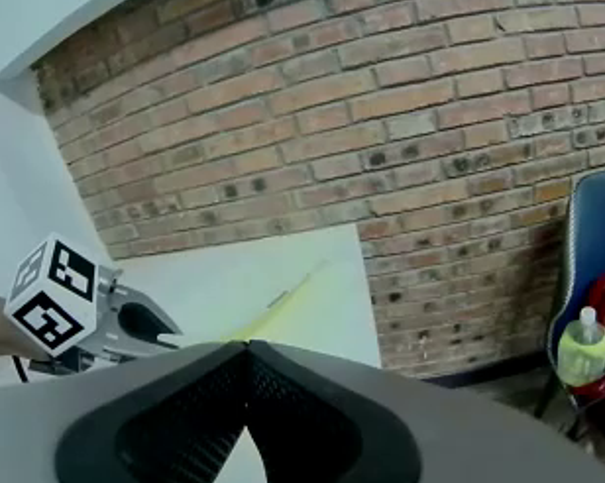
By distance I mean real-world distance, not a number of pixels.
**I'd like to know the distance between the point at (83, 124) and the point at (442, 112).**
0.934 metres.

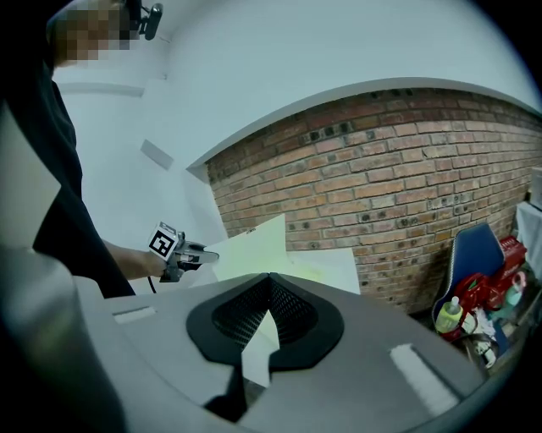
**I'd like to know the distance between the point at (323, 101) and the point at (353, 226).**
0.558 metres.

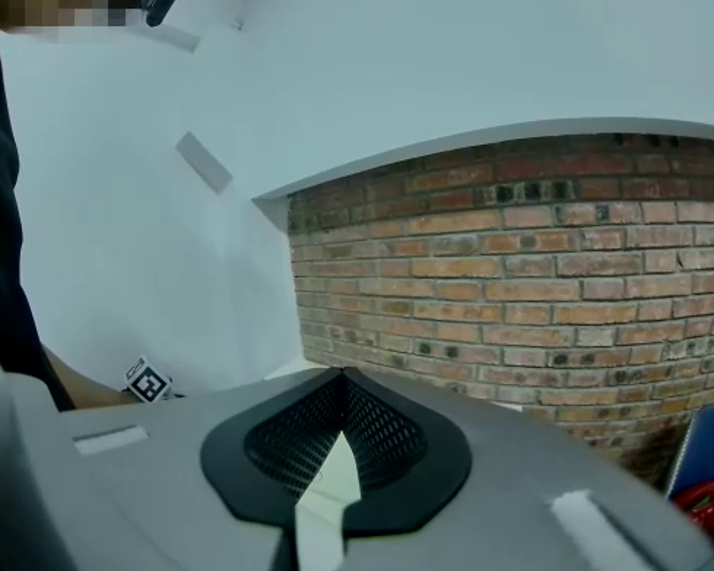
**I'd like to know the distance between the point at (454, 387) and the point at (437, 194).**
0.547 metres.

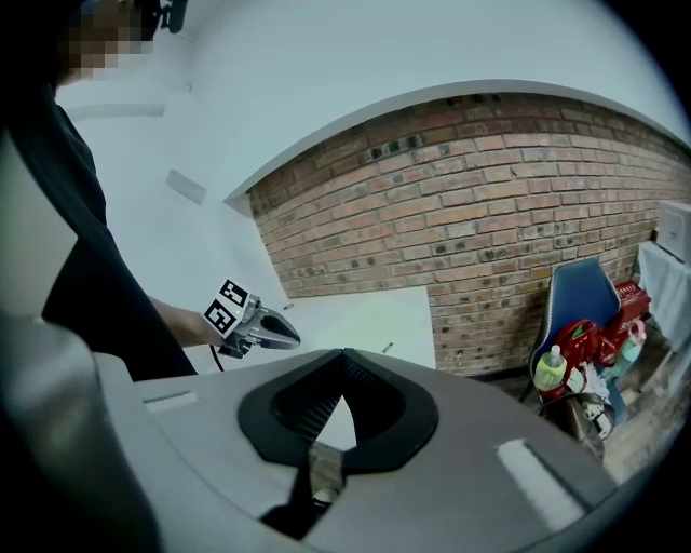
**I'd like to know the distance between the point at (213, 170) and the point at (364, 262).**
0.907 metres.

